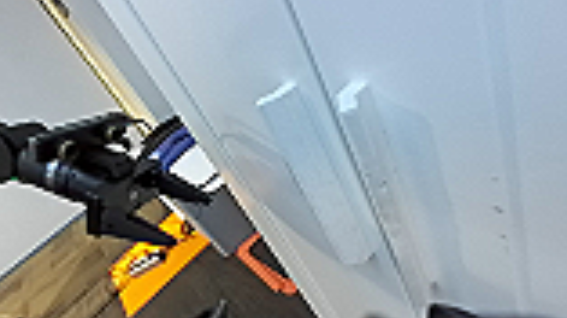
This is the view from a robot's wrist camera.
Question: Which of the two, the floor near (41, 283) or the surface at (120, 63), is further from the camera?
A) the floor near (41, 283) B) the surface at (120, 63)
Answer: A) the floor near (41, 283)

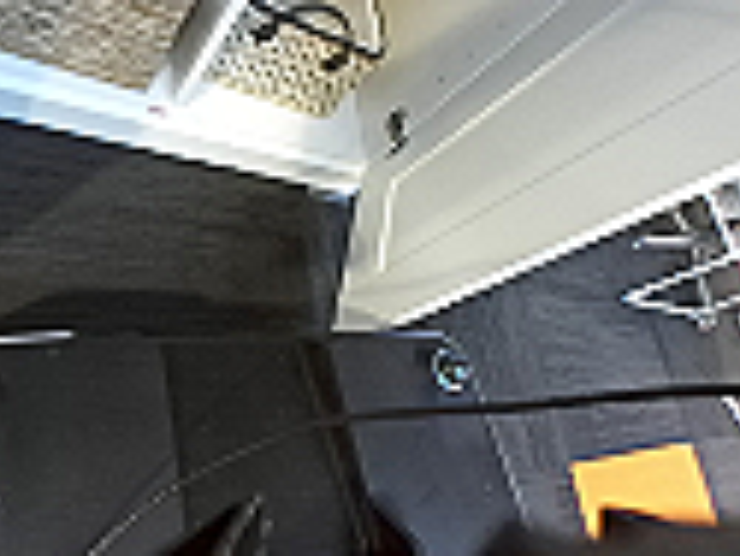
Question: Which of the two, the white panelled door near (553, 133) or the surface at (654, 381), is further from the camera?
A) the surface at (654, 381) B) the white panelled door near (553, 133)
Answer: A) the surface at (654, 381)

